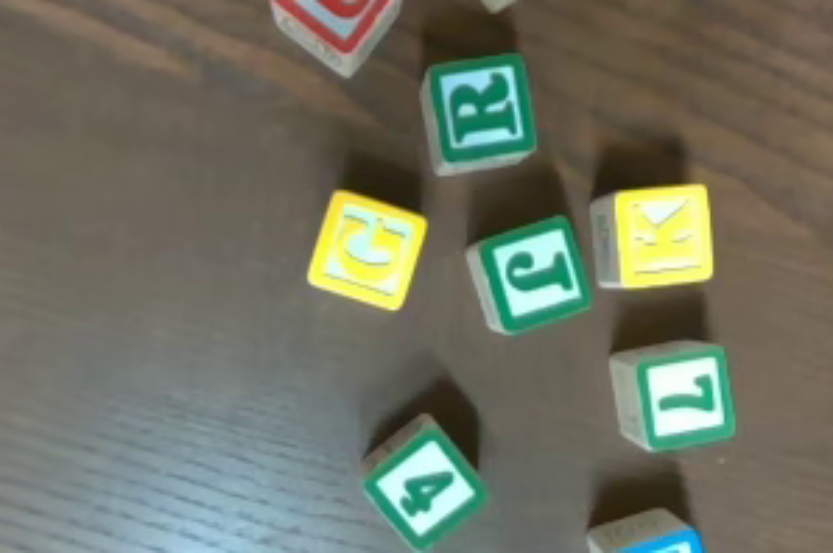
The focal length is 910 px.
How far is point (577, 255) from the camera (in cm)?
28.3
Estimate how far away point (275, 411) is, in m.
0.308
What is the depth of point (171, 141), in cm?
29.7
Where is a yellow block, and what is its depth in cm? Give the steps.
Position in the image: (373, 233)
Edge pixels: (319, 234), (414, 266)
Span in the image = √((414 − 319)² + (266 − 234)²) = 100 px
Physical span ≈ 3.0 cm
Distance = focal length × physical span ÷ span in the image = 910 × 3.0 ÷ 100 = 27.3 cm
